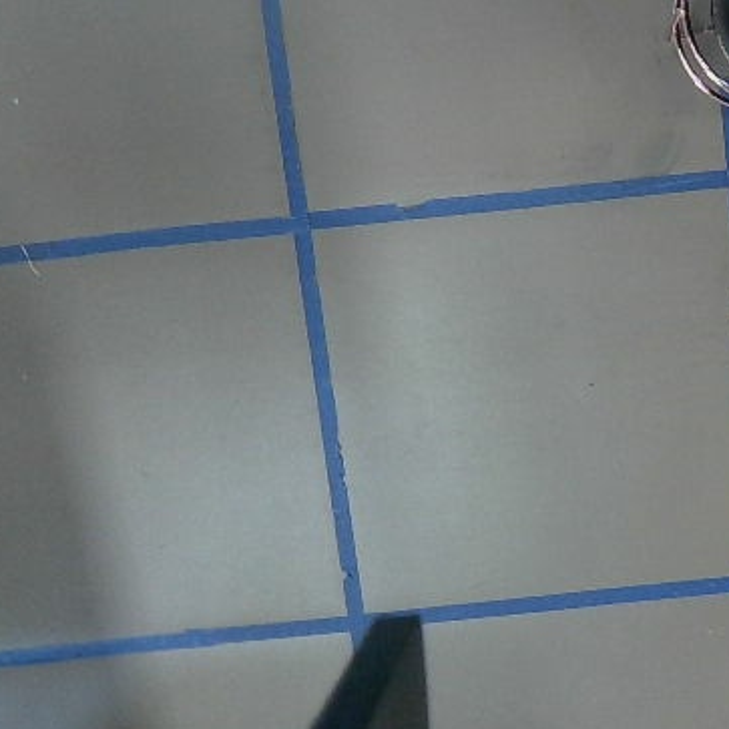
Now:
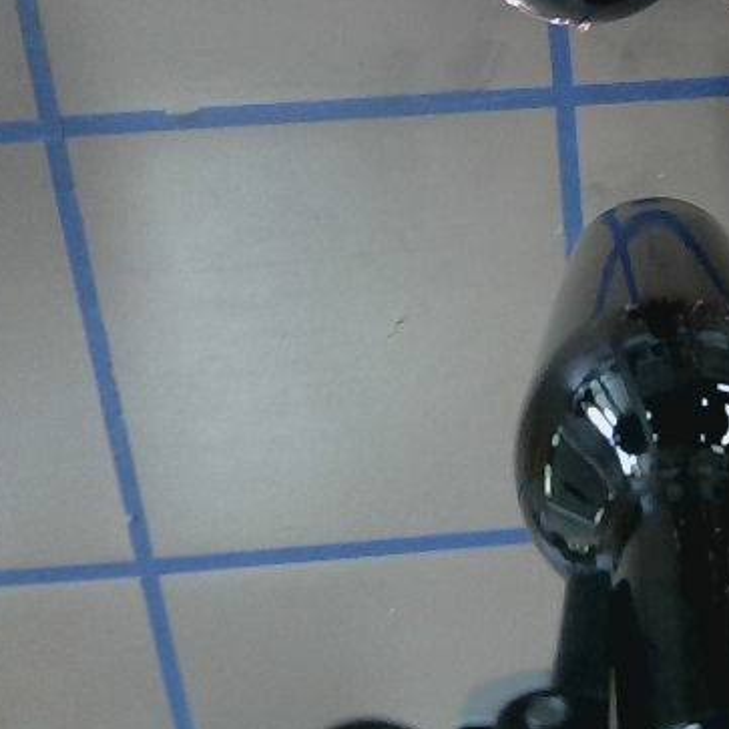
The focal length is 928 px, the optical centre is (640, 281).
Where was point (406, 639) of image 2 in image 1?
[593, 692]
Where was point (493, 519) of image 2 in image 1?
[672, 571]
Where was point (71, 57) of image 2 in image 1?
[319, 161]
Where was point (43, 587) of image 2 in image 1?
[263, 643]
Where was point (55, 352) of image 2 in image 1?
[289, 420]
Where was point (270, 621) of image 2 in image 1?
[467, 675]
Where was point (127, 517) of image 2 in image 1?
[343, 573]
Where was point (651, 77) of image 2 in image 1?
out of view
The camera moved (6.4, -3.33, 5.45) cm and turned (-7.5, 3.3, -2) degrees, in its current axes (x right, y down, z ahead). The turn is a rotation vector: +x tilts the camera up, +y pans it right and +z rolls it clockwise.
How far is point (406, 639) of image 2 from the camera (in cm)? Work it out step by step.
Same point in image 1: (593, 692)
Lens distortion: small
With the camera's turn undone = (593, 692) rotated by (7.5, -3.3, 2) degrees = (531, 553)
Shift in x = 531 - 406 = 125 px
Pixels from centre = 531 - 640 = -109 px
Depth = (focal length * move right - pixels from centre * move ahead) / shift = (928 * 6.4 - (-109) * 5.45) / 125 = (5939.2 - (-594.05)) / 125 = 6533.25 / 125 = 52.3 cm
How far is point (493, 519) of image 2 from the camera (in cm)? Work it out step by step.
Same point in image 1: (672, 571)
Lens distortion: small
With the camera's turn undone = (672, 571) rotated by (7.5, -3.3, 2) degrees = (611, 442)
Shift in x = 611 - 493 = 118 px
Pixels from centre = 611 - 640 = -29 px
Depth = (focal length * move right - pixels from centre * move ahead) / shift = (928 * 6.4 - (-29) * 5.45) / 118 = (5939.2 - (-158.05)) / 118 = 6097.25 / 118 = 51.7 cm
